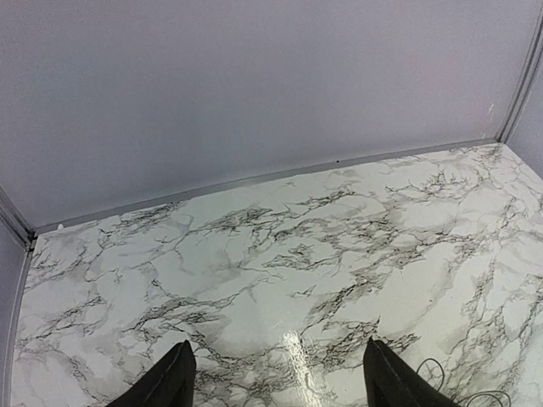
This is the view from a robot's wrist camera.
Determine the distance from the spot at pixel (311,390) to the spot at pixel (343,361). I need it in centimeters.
I'd say 4.8 cm.
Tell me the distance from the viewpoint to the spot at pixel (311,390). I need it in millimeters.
The depth is 259 mm.
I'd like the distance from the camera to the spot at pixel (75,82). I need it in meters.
Close to 0.299 m.
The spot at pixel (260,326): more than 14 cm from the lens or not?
Yes.
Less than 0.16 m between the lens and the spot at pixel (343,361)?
No.
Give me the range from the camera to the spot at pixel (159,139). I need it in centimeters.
40.6 cm.
